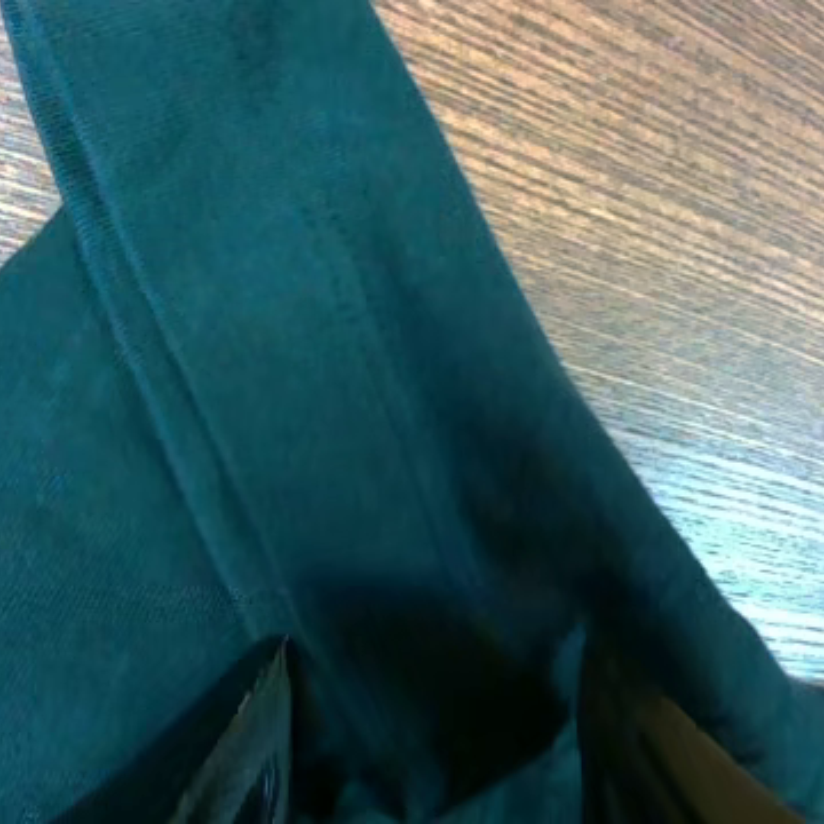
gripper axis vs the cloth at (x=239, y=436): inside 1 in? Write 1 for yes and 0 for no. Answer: 0
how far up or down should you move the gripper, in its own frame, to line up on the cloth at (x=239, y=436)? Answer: 1.0 in up
